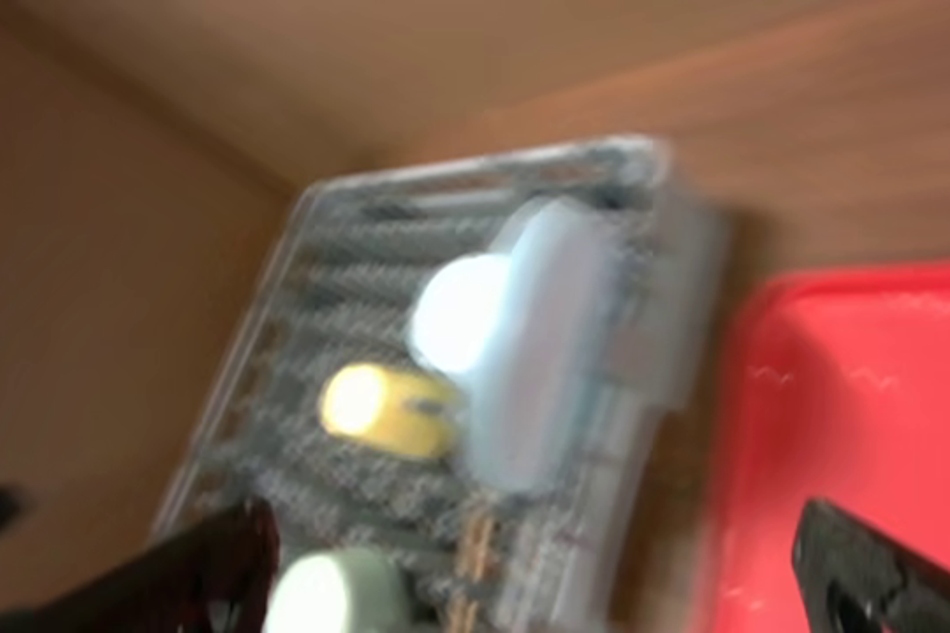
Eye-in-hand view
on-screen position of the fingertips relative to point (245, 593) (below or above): Above
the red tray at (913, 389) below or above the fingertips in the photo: Above
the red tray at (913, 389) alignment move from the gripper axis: Right 22.0 centimeters and down 10.6 centimeters
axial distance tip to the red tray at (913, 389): 21.3 centimeters
